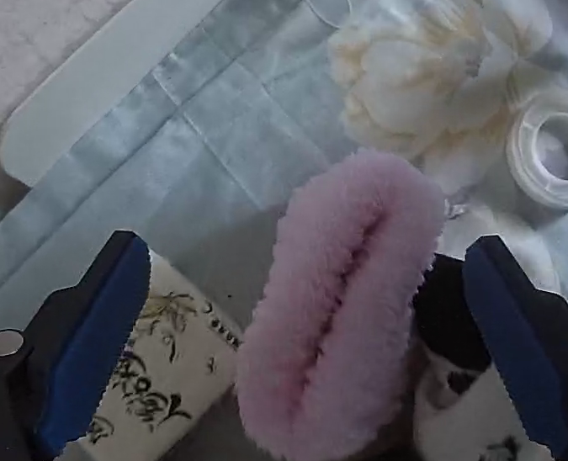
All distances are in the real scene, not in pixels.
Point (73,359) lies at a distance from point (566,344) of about 7.9 centimeters.
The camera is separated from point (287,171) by 13.9 centimeters.
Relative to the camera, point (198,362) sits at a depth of 11.3 centimeters.
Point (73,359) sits 7.9 centimeters from the camera.
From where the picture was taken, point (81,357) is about 8.2 centimeters away.
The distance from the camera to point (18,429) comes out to 6.3 centimeters.
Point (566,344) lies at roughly 7.3 centimeters from the camera.
